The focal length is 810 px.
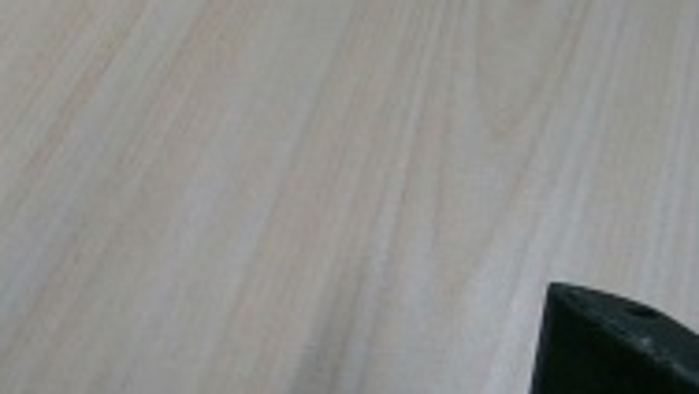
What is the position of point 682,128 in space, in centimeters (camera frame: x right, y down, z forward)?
(7.1, -1.4, 19.8)

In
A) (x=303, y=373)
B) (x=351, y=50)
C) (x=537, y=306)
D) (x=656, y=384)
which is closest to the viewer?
(x=656, y=384)

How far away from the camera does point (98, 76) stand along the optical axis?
0.161m

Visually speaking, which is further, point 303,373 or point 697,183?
point 697,183

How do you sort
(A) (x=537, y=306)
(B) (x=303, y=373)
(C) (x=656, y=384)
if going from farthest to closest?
(A) (x=537, y=306) > (B) (x=303, y=373) > (C) (x=656, y=384)

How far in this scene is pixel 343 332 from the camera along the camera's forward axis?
14.7 centimetres

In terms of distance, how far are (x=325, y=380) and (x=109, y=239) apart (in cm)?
4.6

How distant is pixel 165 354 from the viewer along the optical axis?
13.5cm

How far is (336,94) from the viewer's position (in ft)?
0.576

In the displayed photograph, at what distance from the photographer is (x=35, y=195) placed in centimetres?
14.3

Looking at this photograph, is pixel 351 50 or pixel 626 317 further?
pixel 351 50

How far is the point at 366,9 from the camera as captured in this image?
0.627ft

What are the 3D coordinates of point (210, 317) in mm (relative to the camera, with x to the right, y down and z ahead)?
(-25, 21, 141)

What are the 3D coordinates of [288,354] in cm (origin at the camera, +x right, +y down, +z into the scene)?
(-1.1, 2.8, 14.2)

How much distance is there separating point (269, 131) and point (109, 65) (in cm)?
3.6

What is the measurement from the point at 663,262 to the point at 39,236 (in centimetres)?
12.4

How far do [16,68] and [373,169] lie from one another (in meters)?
0.075

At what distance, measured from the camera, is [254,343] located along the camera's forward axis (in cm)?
14.1

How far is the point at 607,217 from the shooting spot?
0.587 ft

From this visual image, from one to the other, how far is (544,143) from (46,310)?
110mm

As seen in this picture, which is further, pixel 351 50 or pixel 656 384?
pixel 351 50

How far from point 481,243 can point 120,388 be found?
0.251 feet

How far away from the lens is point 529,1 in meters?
0.207
